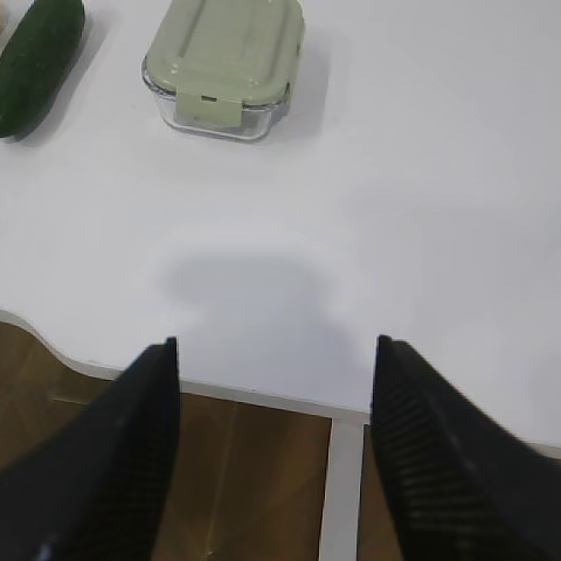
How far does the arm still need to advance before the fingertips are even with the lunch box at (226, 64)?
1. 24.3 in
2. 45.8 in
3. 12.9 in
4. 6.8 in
3.
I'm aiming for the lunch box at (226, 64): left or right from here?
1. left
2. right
1.
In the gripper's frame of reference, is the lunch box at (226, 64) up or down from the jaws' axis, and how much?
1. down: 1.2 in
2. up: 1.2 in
2.
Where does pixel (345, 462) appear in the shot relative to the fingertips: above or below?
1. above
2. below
2.
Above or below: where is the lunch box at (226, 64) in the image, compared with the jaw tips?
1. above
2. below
1.
